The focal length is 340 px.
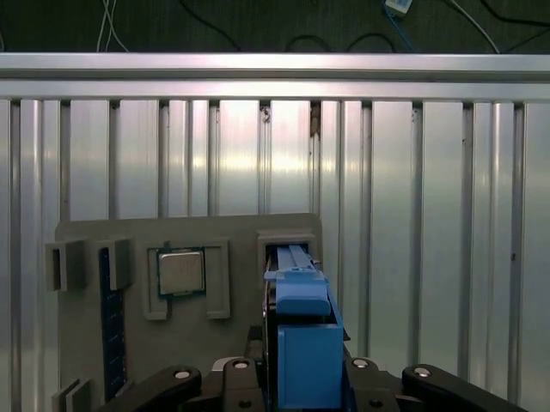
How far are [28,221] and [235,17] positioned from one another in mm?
1041

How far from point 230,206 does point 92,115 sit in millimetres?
133

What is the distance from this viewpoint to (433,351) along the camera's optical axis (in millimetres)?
269

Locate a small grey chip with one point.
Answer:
(181,273)

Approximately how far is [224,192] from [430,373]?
0.641 ft

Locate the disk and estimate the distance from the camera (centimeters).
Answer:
(300, 300), 11.5 centimeters

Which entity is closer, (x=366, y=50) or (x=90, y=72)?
(x=90, y=72)

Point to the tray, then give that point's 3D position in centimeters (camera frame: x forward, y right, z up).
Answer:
(241, 232), at (26.0, -2.4, -1.7)

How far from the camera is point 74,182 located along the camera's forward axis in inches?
10.68

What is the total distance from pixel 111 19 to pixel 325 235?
1209 mm

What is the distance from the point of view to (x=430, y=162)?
0.880ft

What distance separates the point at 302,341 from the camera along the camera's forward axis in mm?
112

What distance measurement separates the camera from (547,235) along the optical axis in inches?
10.54

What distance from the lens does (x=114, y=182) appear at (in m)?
0.274

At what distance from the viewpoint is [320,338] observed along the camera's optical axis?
112 millimetres

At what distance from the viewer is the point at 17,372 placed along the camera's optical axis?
274 millimetres

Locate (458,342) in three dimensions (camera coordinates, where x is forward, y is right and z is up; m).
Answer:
(0.269, 0.148, -0.106)

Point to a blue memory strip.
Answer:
[106,317]

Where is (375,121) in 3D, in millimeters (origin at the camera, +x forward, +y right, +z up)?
(269, 81, 70)

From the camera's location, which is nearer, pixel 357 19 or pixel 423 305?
pixel 423 305

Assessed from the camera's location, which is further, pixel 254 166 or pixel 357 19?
pixel 357 19
